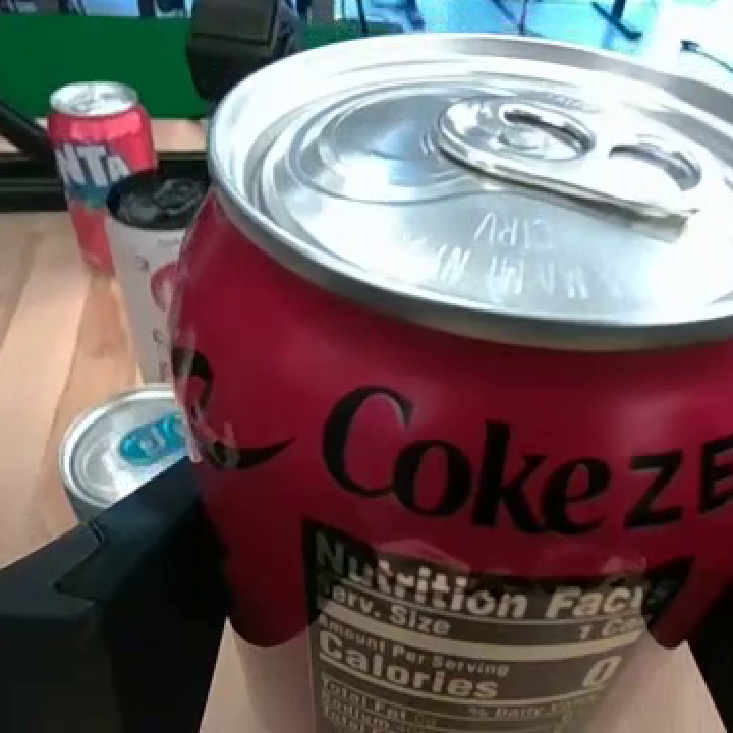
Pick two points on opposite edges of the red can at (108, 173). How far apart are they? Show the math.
Physical size ~ 6.1 cm
Edge pixels: (64, 184), (155, 162)
Apparent size = sqrt((155 - 64)**2 + (184 - 162)**2) = 94 px
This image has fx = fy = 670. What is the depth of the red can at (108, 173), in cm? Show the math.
Depth = focal length * physical size / apparent size = 670 * 6.1 / 94 = 43.5 cm
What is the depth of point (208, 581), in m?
0.08
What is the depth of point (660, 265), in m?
0.06
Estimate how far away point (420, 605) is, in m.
0.07
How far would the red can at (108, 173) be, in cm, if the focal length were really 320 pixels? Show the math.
Depth = focal length * physical size / apparent size = 320 * 6.1 / 94 = 20.8 cm
